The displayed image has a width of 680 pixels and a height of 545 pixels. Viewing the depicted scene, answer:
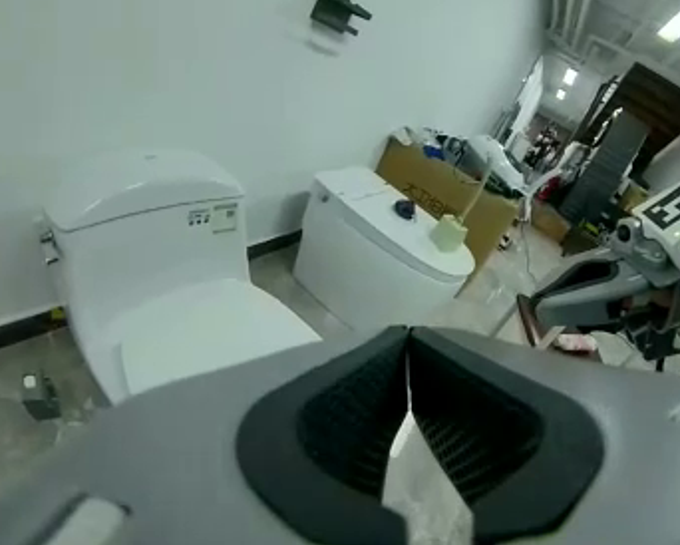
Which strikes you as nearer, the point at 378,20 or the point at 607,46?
the point at 378,20

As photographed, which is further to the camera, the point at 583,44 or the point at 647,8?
the point at 583,44

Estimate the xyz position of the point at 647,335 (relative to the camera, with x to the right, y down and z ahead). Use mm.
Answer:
(279, 83, 203)

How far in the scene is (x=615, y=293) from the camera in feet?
0.64

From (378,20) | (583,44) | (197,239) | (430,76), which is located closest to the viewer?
(197,239)

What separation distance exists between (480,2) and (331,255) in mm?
1781

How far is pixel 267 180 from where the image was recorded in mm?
1130

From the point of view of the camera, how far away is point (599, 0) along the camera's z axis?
61.76 inches

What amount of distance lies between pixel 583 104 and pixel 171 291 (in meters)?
5.36

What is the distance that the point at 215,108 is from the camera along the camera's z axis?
2.493 feet

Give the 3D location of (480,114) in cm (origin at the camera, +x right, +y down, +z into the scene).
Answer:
(145.9, -162.8, 260.0)

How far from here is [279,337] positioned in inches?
25.74

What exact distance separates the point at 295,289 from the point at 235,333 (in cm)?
75.5

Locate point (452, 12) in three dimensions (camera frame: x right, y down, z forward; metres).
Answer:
(0.558, -1.365, 1.115)

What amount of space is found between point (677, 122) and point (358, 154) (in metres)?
4.80

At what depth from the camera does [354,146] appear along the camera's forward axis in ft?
4.59

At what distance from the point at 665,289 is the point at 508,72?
3467 millimetres

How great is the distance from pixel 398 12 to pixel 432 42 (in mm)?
426

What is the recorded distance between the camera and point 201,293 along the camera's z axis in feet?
2.17

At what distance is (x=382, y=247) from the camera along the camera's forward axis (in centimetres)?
104.2

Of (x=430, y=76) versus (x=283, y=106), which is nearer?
(x=283, y=106)

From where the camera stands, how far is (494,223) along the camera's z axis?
141.6cm

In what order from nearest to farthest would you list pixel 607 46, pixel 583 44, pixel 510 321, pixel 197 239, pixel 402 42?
pixel 197 239, pixel 402 42, pixel 510 321, pixel 607 46, pixel 583 44
